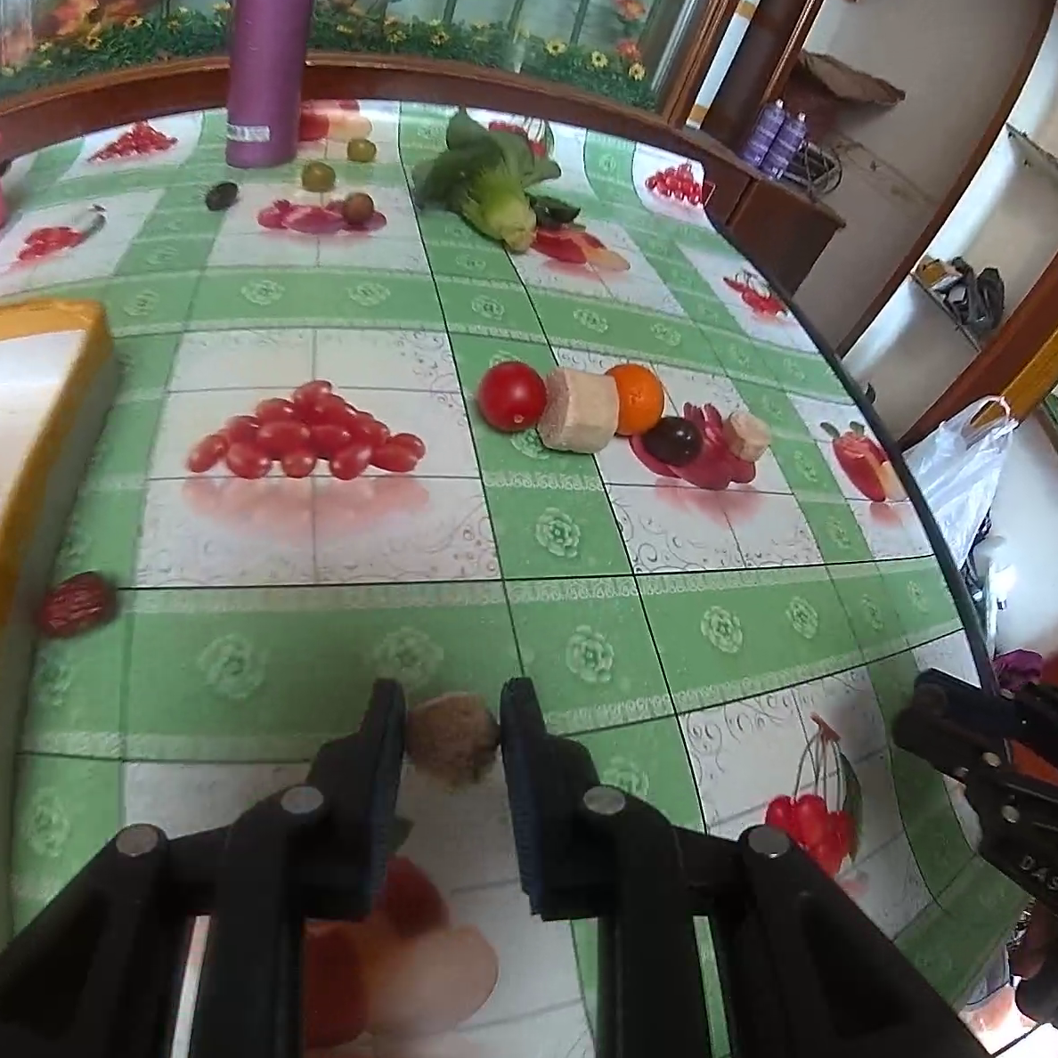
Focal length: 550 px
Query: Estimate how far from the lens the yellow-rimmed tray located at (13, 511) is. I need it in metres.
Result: 0.125
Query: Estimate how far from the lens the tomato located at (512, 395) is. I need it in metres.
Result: 0.220
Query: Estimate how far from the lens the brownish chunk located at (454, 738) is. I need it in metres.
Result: 0.111
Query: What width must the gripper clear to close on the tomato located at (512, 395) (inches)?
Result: 1.2
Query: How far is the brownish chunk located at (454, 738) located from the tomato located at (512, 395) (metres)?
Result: 0.153
